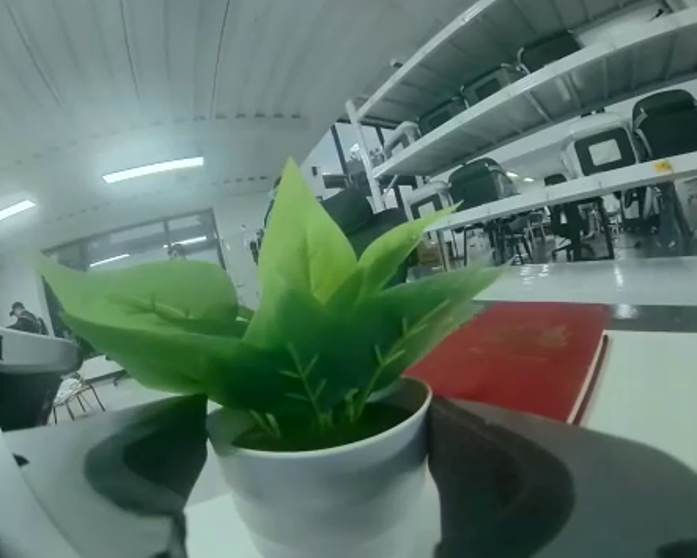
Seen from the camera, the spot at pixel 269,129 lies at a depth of 2.47 meters.
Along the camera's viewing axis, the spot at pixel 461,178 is 1.14 meters out.
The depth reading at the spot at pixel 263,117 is 2.39 meters.
